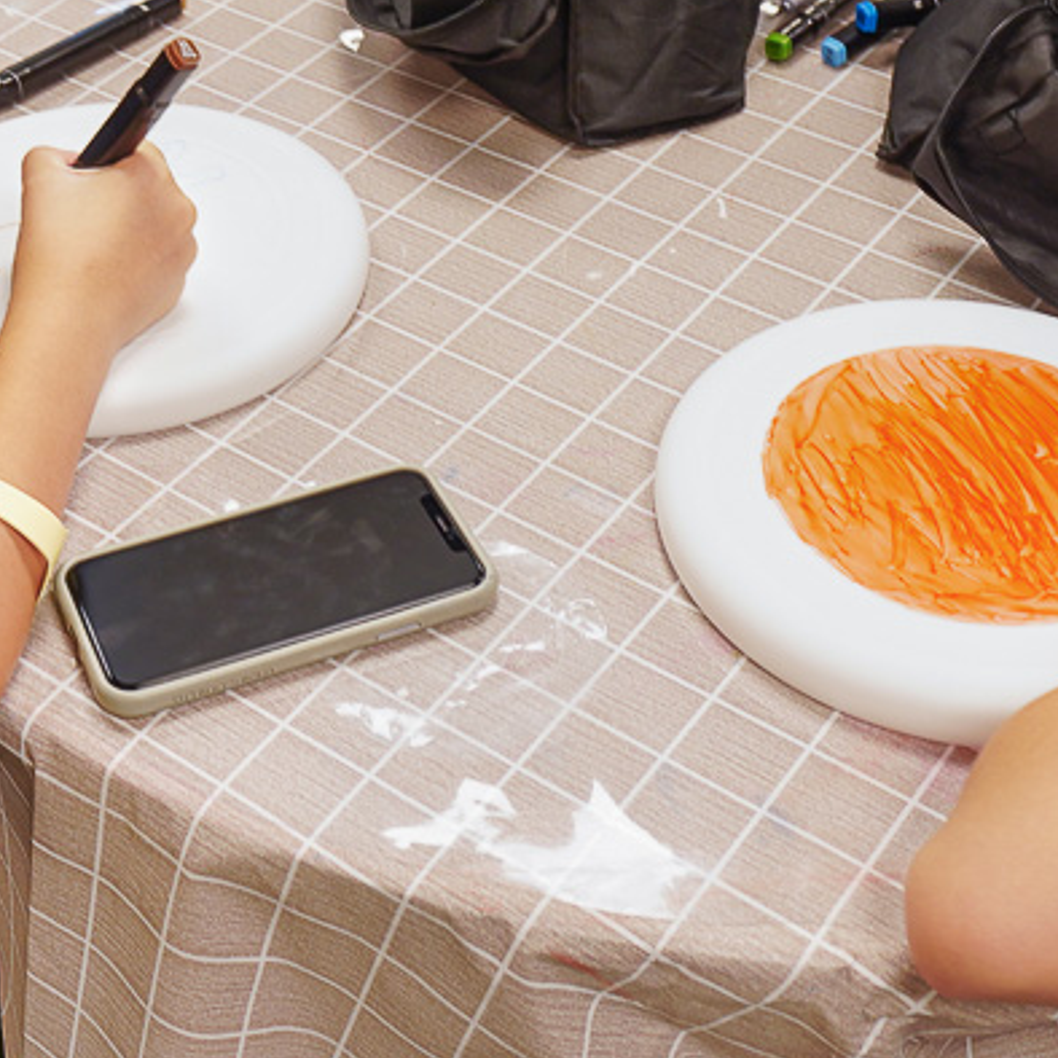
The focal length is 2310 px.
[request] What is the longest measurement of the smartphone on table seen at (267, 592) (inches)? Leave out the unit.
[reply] 5.8
